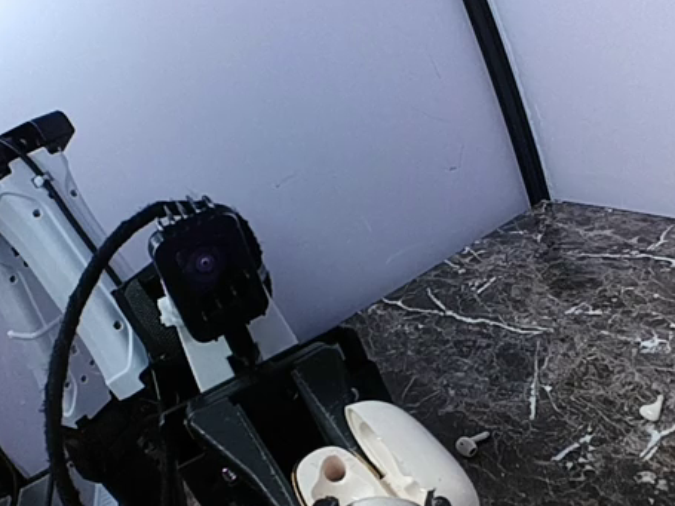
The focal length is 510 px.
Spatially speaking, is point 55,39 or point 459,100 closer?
point 55,39

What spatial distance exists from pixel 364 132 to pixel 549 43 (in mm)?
326

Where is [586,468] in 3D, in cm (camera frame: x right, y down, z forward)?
(18.8, 16.5, 33.2)

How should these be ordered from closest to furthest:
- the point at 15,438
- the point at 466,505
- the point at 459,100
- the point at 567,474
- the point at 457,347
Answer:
the point at 466,505
the point at 567,474
the point at 457,347
the point at 15,438
the point at 459,100

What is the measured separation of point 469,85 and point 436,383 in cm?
53.4

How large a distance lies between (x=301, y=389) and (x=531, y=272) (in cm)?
51.9

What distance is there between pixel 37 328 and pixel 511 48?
31.34 inches

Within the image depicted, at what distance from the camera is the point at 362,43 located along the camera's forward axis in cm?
73.4

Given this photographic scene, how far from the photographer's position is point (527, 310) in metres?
0.563

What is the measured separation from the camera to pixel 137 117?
63.6 cm

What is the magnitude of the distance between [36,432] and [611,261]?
2.755 ft

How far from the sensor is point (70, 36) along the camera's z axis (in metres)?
0.582

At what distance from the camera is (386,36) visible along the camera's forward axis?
2.449ft

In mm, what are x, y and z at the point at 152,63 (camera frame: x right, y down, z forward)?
(-255, -257, 630)

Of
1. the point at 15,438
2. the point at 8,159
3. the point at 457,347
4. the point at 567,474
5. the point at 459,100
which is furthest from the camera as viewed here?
the point at 459,100

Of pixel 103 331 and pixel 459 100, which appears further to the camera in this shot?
pixel 459 100

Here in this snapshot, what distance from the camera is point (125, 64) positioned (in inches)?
24.29

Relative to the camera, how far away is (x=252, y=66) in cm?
68.2

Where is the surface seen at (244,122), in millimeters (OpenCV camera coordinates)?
(-132, -182, 692)

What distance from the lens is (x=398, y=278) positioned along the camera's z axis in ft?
2.692

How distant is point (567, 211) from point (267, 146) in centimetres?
47.6

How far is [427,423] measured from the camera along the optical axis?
1.509 ft
